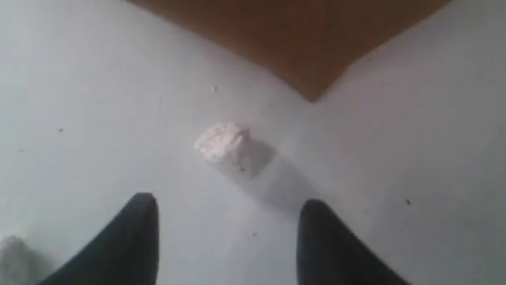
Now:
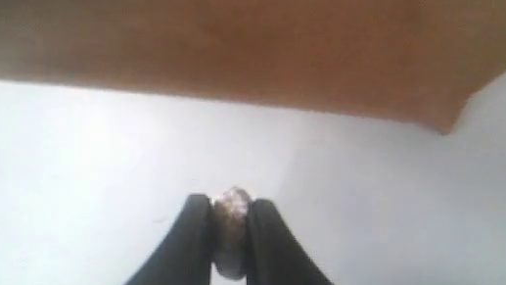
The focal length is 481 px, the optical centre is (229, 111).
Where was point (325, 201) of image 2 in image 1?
[227, 141]
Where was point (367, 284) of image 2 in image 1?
[244, 209]
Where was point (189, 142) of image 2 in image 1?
[125, 73]
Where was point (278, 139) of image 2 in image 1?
[201, 87]
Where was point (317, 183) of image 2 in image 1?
[224, 126]
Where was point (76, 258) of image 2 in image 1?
out of view
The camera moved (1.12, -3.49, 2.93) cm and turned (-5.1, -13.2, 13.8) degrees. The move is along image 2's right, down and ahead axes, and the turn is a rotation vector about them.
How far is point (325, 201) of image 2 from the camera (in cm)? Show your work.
Match in image 1: (227, 141)
Lens distortion: small
Without the rotation = (227, 141) rotated by (5.1, 13.2, -13.8) degrees = (341, 85)
Disparity in y = 85 - 201 = -116 px
Pixels from centre = 85 - 111 = -26 px
Depth = (focal length × move down - pixels from centre × move ahead) / disparity = (481 × (-3.49) - (-26) × 2.93) / (-116) = (-1678.69 - (-76.18)) / (-116) = -1602.51 / (-116) = 13.8 cm
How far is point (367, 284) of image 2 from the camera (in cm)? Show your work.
Match in image 1: (244, 209)
Lens distortion: small
Without the rotation = (244, 209) rotated by (5.1, 13.2, -13.8) degrees = (375, 148)
Disparity in y = 148 - 284 = -136 px
Pixels from centre = 148 - 111 = 37 px
Depth = (focal length × move down - pixels from centre × move ahead) / disparity = (481 × (-3.49) - 37 × 2.93) / (-136) = (-1678.69 - 108.41) / (-136) = -1787.1 / (-136) = 13.1 cm
